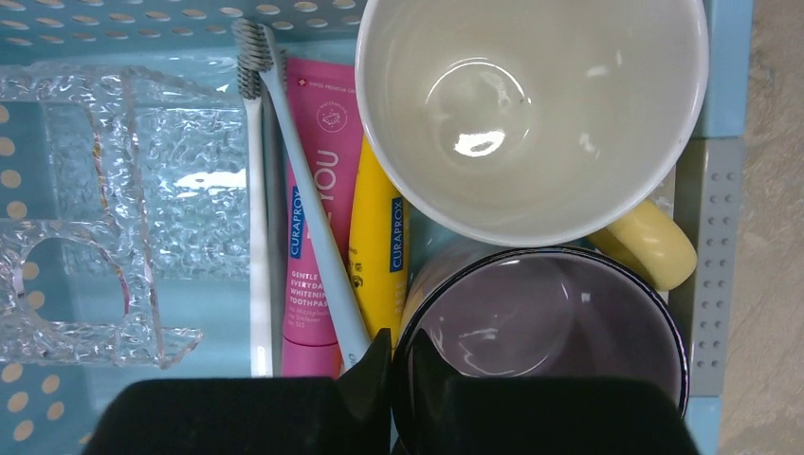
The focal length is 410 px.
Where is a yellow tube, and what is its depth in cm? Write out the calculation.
Location: (380, 210)
Edge pixels: (349, 241), (408, 244)
Size in pixels = sqrt((408 - 349)^2 + (244 - 241)^2) = 59 px
Actual size: about 2.5 cm
Distance = focal length * actual size / size in pixels = 410 * 2.5 / 59 = 17.4 cm
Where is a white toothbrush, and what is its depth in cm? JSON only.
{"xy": [252, 33], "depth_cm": 16.1}
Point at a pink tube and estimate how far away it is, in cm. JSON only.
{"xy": [322, 99], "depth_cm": 18.1}
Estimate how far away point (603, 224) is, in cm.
9.9
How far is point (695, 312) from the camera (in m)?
0.122
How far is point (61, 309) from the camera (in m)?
0.211
